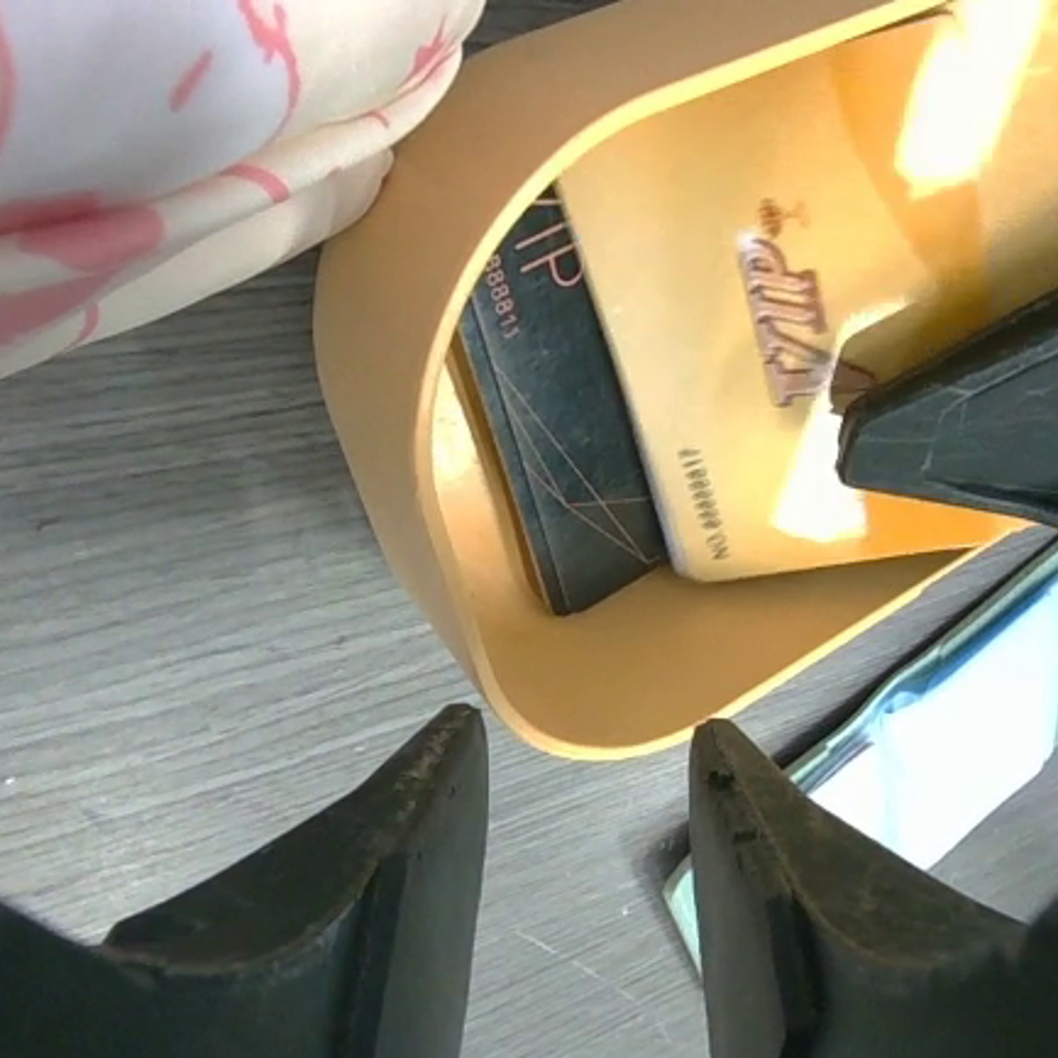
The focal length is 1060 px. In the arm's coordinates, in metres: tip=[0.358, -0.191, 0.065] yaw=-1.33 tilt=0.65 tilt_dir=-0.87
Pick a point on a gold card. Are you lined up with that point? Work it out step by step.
Gold card: at (819, 218)
Where the gripper would land if it went straight down: (504, 640)
Error right in the image ~ 0.045 m
Error up in the image ~ 0.060 m
Image right, in the arm's axes = (cos(yaw), sin(yaw)) = (cos(-1.33), sin(-1.33)) = (0.238, -0.971)
Image up, in the arm's axes = (-sin(yaw), cos(yaw)) = (0.971, 0.238)
Move = error right * image right + error up * image up = 0.045 * (0.238, -0.971) + 0.060 * (0.971, 0.238) = (0.069, -0.029) m
Target = tip + move = (0.358, -0.191) + (0.069, -0.029) = (0.427, -0.220) m
Distance to move = sqrt(0.069**2 + (-0.029)**2) = 0.075 m
Lined up (within 0.02 m)? 0.075 >= 0.02, so no
